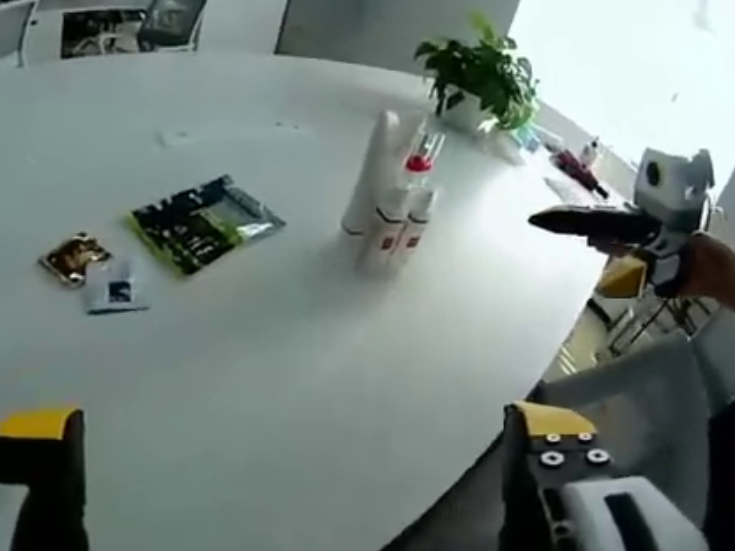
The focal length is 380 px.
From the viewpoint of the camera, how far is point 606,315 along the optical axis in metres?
2.228

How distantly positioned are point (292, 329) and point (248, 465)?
0.137 metres

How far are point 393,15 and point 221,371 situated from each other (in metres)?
3.180

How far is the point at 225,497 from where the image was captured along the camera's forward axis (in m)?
0.214

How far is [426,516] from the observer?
263 millimetres

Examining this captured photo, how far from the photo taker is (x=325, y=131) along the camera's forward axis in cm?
70.0

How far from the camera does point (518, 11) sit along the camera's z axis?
6.386 feet

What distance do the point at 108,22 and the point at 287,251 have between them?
2.615 metres

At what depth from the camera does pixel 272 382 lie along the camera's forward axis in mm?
295

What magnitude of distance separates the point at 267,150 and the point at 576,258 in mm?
657

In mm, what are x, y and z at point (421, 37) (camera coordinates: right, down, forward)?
(504, -1830, 2489)

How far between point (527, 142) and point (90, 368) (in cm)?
147.6

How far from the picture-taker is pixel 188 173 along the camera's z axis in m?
0.449

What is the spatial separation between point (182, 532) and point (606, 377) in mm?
405

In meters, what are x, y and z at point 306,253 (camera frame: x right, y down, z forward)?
(-0.070, -0.025, 0.422)

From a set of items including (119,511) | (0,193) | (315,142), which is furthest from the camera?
(315,142)

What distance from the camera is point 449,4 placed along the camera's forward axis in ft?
7.295

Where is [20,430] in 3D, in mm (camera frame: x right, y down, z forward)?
(-90, 46, 61)

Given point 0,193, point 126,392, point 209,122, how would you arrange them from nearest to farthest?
point 126,392 → point 0,193 → point 209,122

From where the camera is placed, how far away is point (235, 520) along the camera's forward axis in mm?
206

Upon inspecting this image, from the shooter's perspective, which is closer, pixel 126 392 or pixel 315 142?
pixel 126 392

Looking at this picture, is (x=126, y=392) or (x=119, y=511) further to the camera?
(x=126, y=392)

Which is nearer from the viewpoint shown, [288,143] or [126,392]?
[126,392]
